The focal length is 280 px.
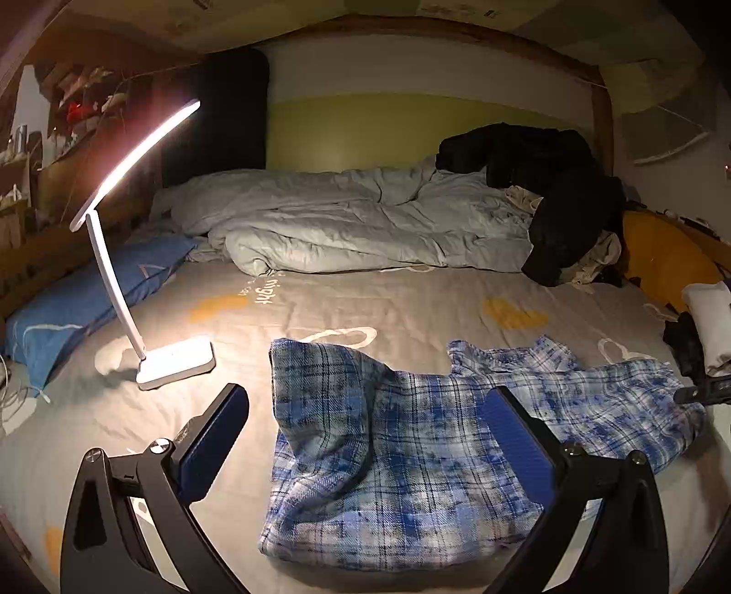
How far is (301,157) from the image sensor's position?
3.090 feet

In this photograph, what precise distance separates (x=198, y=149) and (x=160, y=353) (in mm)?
938

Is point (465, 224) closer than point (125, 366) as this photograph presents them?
No

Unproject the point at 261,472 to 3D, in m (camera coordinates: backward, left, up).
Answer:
(-0.220, 0.097, -0.159)

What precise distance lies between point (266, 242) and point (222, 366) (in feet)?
1.255

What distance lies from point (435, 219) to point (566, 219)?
395mm

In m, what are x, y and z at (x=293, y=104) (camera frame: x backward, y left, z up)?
(-0.844, 0.267, 0.759)

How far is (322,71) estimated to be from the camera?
78.0cm

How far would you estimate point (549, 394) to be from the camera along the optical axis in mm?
258

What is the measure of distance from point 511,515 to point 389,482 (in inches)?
4.09

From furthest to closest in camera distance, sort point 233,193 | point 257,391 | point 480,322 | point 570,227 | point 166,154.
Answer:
point 166,154, point 233,193, point 570,227, point 480,322, point 257,391

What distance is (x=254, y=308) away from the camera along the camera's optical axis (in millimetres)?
523

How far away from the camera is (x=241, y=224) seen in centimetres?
69.0

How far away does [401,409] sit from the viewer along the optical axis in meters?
0.251

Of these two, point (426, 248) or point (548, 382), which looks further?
point (426, 248)

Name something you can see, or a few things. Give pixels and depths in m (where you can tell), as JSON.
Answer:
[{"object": "grey bed sheet", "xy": [366, 302], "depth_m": 0.546}, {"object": "blue pillow", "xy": [82, 302]}, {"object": "bunched grey duvet", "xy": [366, 229], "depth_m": 0.737}, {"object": "yellow cushion", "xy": [663, 256]}, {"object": "lit white desk lamp", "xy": [176, 361], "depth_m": 0.332}]

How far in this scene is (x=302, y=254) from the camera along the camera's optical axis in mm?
652

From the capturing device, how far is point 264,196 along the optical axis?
0.763 metres
